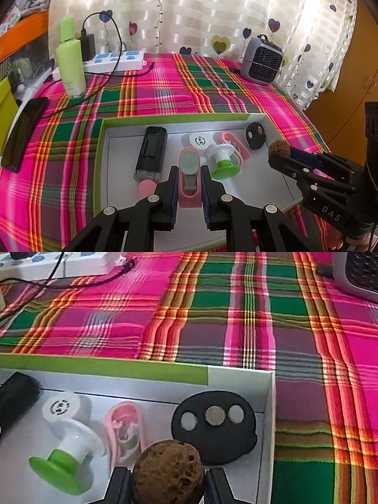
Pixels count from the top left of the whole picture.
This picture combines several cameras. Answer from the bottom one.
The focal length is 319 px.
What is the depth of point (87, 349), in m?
0.261
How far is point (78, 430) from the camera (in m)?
0.163
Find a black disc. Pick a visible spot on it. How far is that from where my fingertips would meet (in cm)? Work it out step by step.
Where the fingertips would meet: at (167, 484), depth ~ 12.9 cm
Black disc: at (214, 430), depth ~ 16.4 cm
Forward = object depth - fingertip depth = 16.4 - 12.9 = 3.5 cm
Right of the fingertips ~ 2.5 cm
Down from the fingertips ~ -1.9 cm
Distance = sqrt(forward**2 + right**2 + down**2) = sqrt(3.5**2 + 2.5**2 + (-1.9)**2) = 4.7 cm
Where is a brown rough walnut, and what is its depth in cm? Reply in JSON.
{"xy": [168, 482], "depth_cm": 10.9}
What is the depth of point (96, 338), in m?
0.272
